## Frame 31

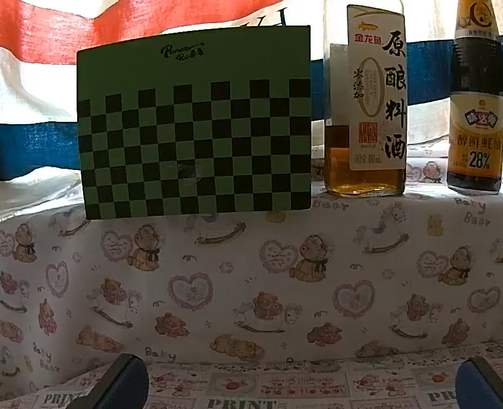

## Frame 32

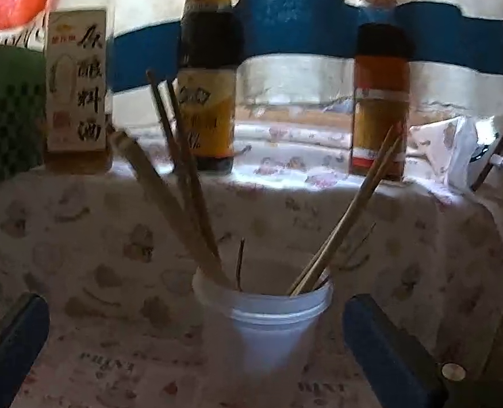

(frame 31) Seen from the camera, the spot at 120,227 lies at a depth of 28.1 centimeters.
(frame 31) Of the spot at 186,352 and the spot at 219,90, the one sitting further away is the spot at 186,352.
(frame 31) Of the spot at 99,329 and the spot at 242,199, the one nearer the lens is the spot at 242,199.
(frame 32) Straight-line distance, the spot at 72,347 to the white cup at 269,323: 19.0 centimeters.
